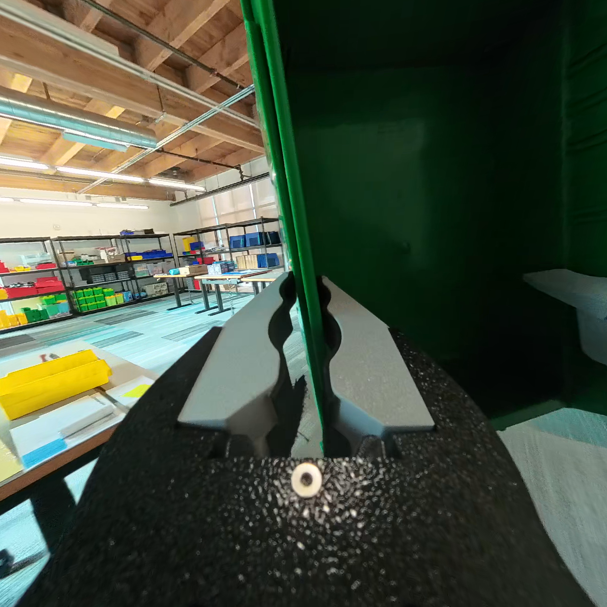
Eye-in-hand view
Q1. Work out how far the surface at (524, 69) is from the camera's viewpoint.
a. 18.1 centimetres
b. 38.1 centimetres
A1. a

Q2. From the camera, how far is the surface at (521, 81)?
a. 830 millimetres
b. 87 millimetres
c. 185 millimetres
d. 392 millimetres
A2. c

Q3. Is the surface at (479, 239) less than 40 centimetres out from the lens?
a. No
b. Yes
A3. b

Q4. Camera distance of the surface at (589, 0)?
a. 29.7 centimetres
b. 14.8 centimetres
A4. b

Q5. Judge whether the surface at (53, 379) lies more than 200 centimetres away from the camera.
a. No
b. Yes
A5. a

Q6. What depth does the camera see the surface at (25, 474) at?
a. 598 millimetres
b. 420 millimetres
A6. a

